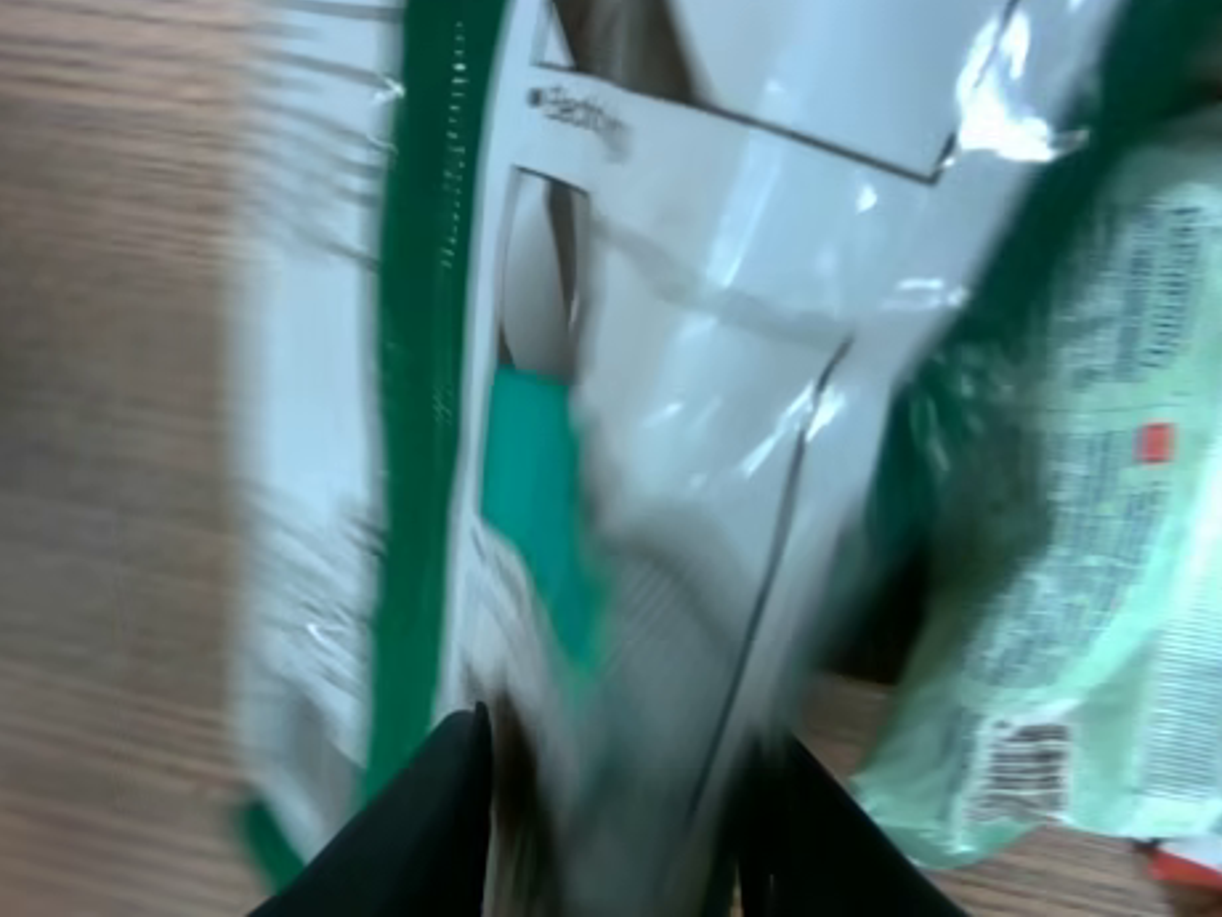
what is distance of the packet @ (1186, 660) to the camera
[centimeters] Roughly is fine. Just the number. 12
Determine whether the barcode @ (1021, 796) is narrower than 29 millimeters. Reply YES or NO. YES
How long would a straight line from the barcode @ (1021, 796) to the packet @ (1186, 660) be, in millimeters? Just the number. 31
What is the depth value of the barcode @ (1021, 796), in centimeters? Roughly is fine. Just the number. 13
